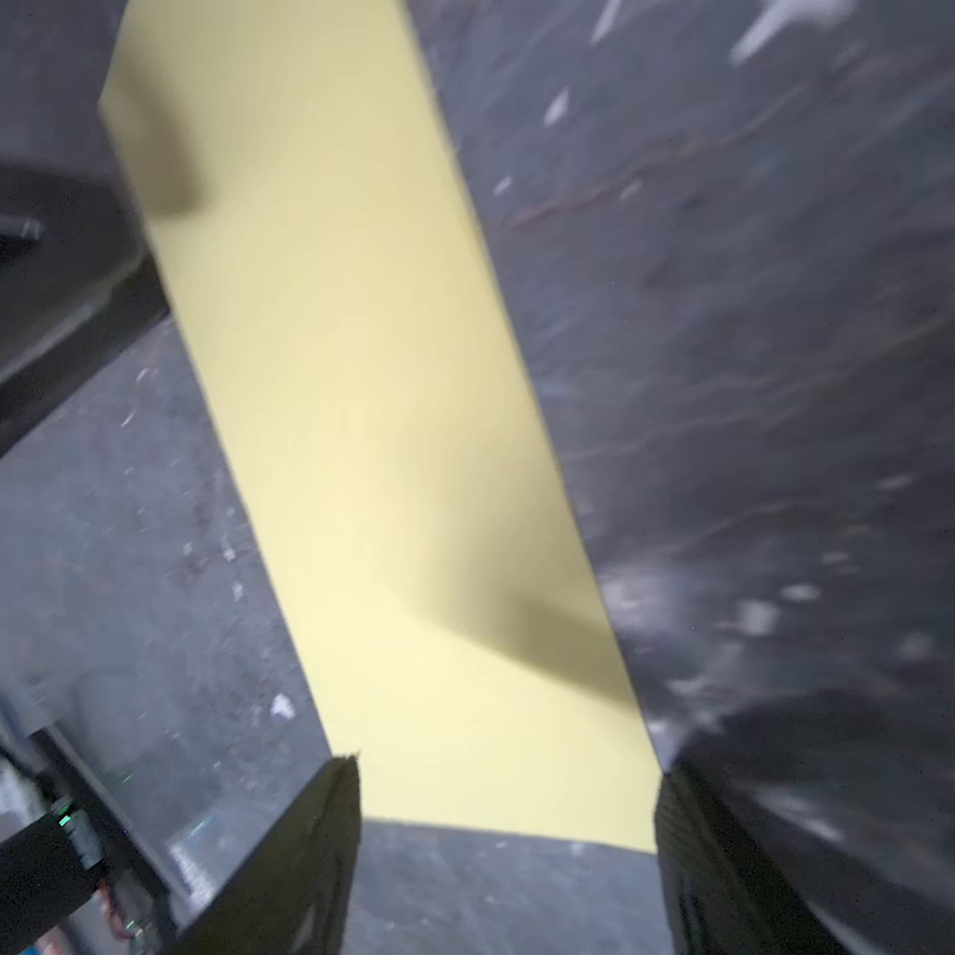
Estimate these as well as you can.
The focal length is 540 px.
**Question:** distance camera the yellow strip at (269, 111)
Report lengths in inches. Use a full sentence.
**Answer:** From the viewpoint of this photo, the yellow strip at (269, 111) is 4.4 inches away.

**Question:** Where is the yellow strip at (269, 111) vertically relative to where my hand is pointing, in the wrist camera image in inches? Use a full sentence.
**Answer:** In the tool frame, the up-or-down offset from the tool line to the yellow strip at (269, 111) is 4.0 inches up.

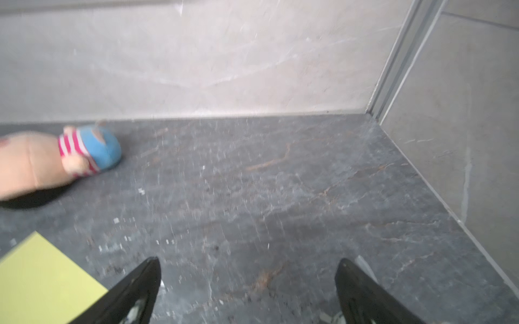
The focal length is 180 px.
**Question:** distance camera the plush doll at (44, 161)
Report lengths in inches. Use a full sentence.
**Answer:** From the viewpoint of this photo, the plush doll at (44, 161) is 10.5 inches away.

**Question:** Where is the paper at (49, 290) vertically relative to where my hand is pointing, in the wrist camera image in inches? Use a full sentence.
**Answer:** In the tool frame, the up-or-down offset from the tool line to the paper at (49, 290) is 5.3 inches down.

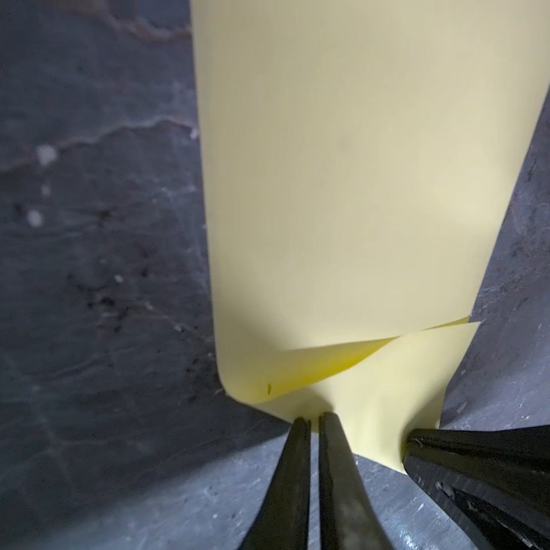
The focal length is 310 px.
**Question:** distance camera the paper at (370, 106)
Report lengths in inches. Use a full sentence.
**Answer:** From the viewpoint of this photo, the paper at (370, 106) is 2.7 inches away.

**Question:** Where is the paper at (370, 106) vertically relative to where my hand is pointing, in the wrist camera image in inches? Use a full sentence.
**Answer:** In the tool frame, the up-or-down offset from the tool line to the paper at (370, 106) is 3.4 inches up.

